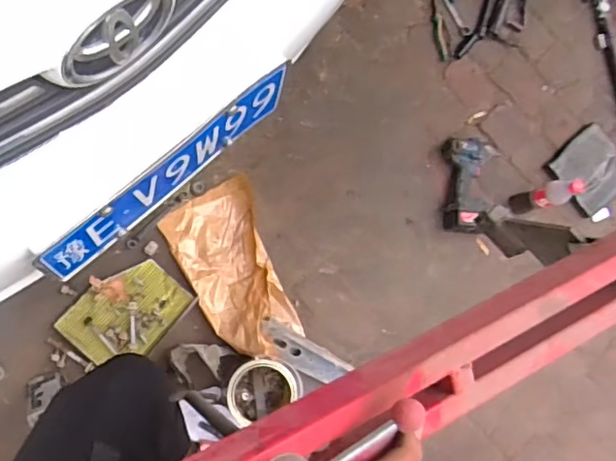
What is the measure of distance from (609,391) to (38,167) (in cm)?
154.9

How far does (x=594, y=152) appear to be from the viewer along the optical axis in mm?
1433

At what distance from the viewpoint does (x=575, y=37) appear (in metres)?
1.45

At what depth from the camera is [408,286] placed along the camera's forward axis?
4.747 feet

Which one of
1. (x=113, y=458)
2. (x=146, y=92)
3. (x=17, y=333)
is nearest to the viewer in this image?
(x=113, y=458)

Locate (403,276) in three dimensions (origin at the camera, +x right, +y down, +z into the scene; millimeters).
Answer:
(232, 118, 1448)

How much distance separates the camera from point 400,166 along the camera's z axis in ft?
4.70

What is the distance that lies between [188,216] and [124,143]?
24.7 cm

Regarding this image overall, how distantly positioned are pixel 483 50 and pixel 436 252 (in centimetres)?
48.1

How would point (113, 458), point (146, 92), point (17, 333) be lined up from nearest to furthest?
1. point (113, 458)
2. point (17, 333)
3. point (146, 92)

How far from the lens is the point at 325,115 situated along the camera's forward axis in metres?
1.42

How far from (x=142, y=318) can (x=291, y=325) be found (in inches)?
13.82

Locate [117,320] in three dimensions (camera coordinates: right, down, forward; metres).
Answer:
(-0.429, 0.202, 1.251)

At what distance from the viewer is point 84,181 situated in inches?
53.68

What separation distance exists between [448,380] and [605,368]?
4.017ft

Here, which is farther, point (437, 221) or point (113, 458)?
point (437, 221)

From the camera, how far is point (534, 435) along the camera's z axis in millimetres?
1450

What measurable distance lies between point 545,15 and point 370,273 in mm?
724

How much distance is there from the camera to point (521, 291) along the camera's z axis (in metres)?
0.56

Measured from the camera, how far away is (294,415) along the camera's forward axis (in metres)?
0.48

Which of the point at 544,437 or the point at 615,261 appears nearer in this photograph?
the point at 615,261

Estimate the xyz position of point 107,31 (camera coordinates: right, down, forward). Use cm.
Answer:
(-18.9, -18.5, 54.4)

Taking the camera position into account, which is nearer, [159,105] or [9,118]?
[9,118]
